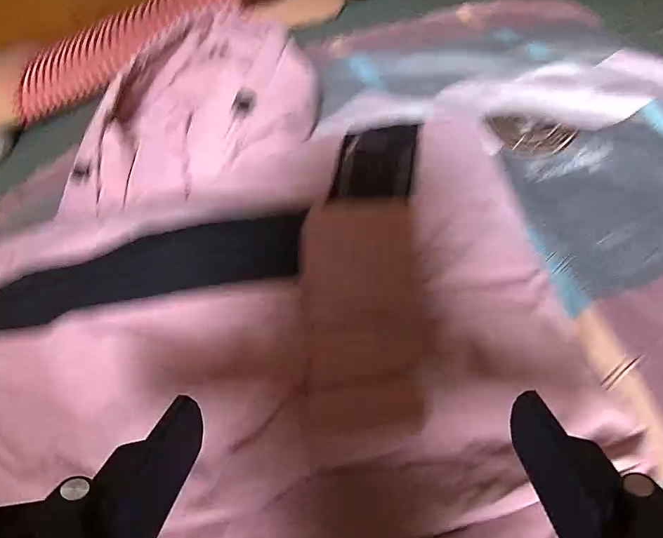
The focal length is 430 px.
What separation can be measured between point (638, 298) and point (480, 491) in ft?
0.484

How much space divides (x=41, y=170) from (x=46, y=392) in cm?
57.4

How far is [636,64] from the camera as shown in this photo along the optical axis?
344 millimetres

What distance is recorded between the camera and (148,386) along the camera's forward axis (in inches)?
6.44

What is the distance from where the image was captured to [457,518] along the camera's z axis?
12.6 centimetres

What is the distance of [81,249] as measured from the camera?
20.0cm

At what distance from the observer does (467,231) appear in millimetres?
188

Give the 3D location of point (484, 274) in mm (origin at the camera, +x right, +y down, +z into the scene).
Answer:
(64, 2, 174)

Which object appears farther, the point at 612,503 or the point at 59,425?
the point at 59,425

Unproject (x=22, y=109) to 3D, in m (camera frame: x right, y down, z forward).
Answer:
(-0.644, -0.332, 0.682)

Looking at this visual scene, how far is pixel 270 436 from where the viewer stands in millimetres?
151

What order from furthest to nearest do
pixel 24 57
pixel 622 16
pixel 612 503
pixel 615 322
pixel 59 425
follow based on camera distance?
pixel 24 57, pixel 622 16, pixel 615 322, pixel 59 425, pixel 612 503

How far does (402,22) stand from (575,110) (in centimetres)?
37.0

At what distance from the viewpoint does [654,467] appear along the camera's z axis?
0.440 ft

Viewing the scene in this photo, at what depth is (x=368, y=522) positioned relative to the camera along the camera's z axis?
0.440 ft

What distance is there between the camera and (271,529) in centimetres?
14.0

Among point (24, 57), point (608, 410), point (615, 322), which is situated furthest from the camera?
point (24, 57)

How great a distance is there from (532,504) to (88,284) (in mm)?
211

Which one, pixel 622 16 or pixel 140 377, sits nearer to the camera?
pixel 140 377

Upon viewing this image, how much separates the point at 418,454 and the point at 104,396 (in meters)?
0.131

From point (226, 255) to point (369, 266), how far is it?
0.198 ft

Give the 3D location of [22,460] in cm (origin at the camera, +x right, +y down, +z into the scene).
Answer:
(-14.2, 8.5, 14.5)

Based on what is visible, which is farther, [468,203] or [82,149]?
[82,149]
